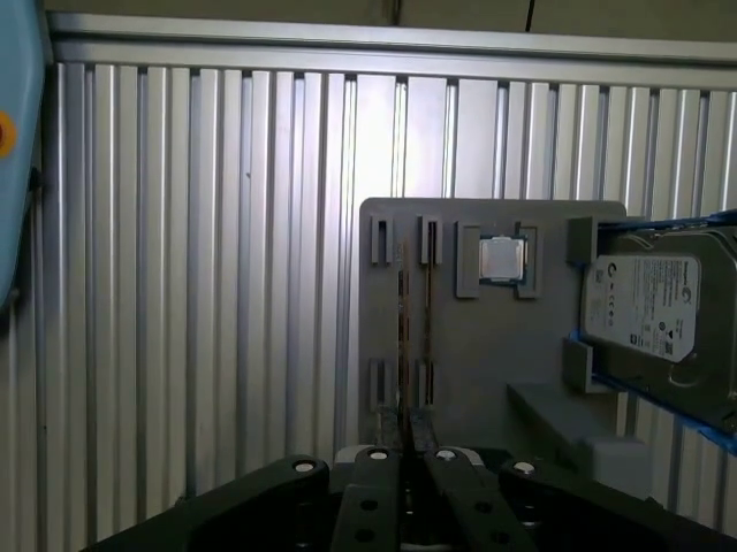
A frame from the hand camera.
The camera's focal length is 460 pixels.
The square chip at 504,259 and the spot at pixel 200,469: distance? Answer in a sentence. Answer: The spot at pixel 200,469 lies at a distance from the square chip at 504,259 of about 0.290 metres.
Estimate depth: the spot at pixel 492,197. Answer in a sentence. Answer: The spot at pixel 492,197 lies at roughly 0.350 metres from the camera.
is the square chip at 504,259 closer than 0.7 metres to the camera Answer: yes
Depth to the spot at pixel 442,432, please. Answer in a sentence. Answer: The distance from the camera to the spot at pixel 442,432 is 0.354 metres.
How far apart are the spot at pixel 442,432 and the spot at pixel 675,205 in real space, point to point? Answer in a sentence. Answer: As the crow flies, the spot at pixel 442,432 to the spot at pixel 675,205 is 0.255 metres.
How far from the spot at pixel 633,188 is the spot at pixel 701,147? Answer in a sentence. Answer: In the real scene, the spot at pixel 701,147 and the spot at pixel 633,188 are separated by 0.063 metres, point to point.
